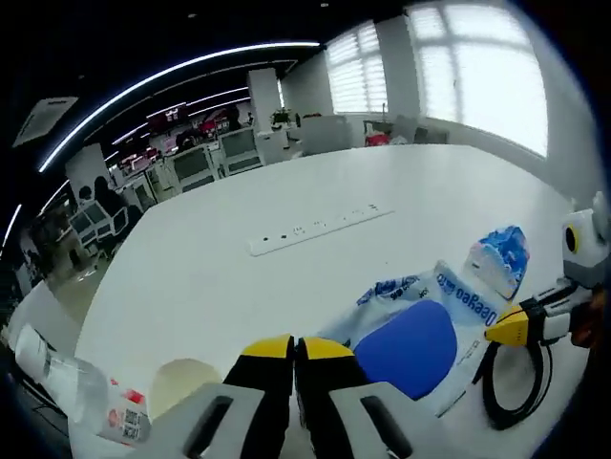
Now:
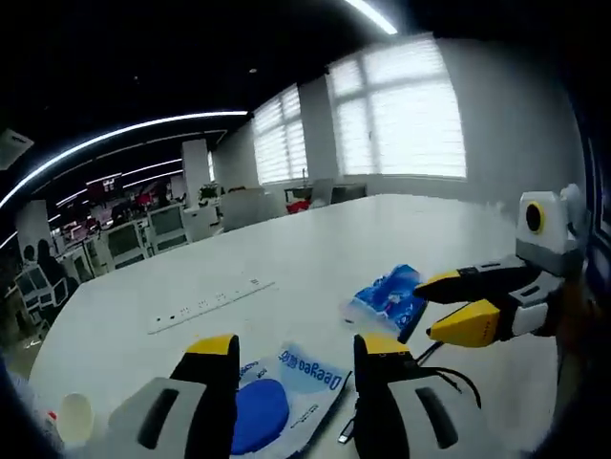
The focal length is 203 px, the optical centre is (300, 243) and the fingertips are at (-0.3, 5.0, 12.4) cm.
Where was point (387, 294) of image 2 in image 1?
[508, 249]
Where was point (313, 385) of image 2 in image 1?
[472, 318]
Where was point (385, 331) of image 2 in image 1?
[504, 283]
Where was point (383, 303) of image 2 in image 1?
[505, 256]
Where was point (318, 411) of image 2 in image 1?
[480, 345]
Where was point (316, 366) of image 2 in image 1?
[476, 298]
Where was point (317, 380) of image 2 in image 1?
[474, 313]
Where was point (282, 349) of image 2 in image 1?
[435, 271]
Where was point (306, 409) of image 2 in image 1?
[470, 344]
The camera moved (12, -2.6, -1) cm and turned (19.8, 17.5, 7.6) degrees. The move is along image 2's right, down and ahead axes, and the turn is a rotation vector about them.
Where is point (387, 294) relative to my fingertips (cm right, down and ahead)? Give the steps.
Same point in image 1: (508, 249)
Lens distortion: too large to triangulate
Depth ≈ 26.1 cm
Right of the camera ≈ 12.2 cm
Down from the camera ≈ 7.2 cm
Offset = (right, down, depth) − fingertips = (12.2, 7.2, 26.1) − (-0.3, 5.0, 12.4) = (12.5, 2.2, 13.7) cm
Would closing now pinch that exact spot? no
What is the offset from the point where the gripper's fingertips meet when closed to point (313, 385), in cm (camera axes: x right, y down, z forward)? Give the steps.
Same point in image 1: (472, 318)
Lens distortion: too large to triangulate
Depth ≈ 17.0 cm
Right of the camera ≈ 1.3 cm
Down from the camera ≈ 14.6 cm
Offset = (right, down, depth) − fingertips = (1.3, 14.6, 17.0) − (-0.3, 5.0, 12.4) = (1.6, 9.6, 4.6) cm
Would closing now pinch that exact spot? no
